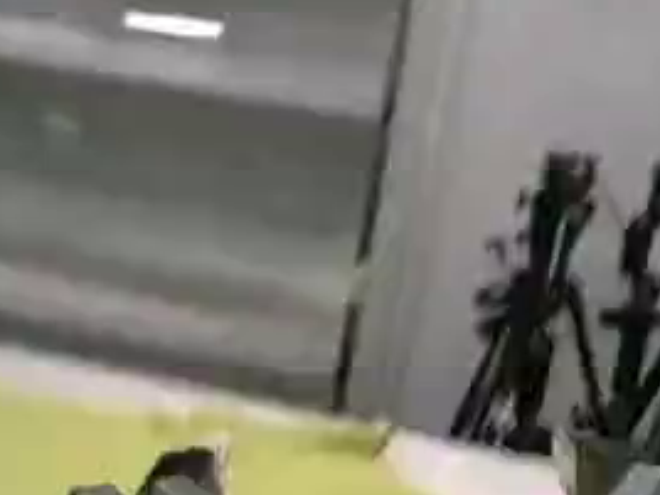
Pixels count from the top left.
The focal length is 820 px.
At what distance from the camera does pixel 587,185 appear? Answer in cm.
105.3
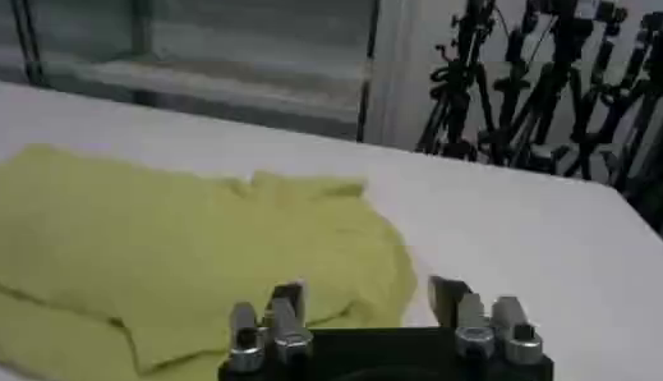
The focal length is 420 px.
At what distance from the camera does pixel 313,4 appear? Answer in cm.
143.3
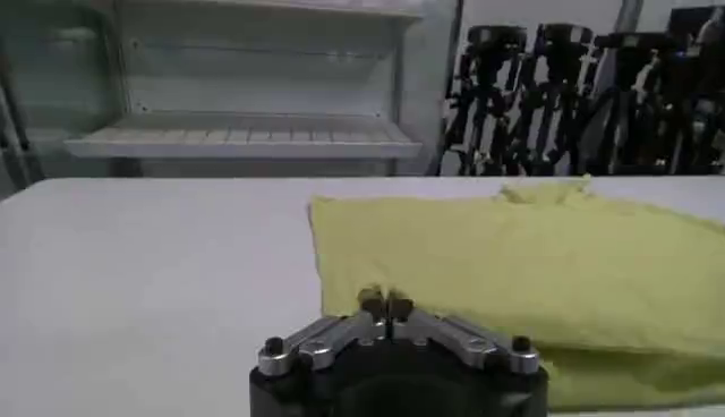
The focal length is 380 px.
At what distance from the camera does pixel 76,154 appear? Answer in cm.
91.4
